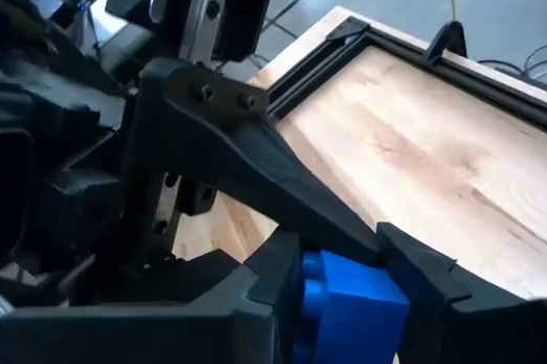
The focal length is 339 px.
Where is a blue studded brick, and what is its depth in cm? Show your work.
Location: (349, 301)
Edge pixels: (300, 306), (406, 318)
Size in the image = √((406 - 300)² + (318 - 306)²) = 107 px
Physical size ≈ 2.4 cm
Distance = focal length × physical size / size in the image = 339 × 2.4 / 107 = 7.6 cm
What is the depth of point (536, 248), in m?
0.303
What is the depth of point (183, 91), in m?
0.098
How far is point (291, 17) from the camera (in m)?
2.506
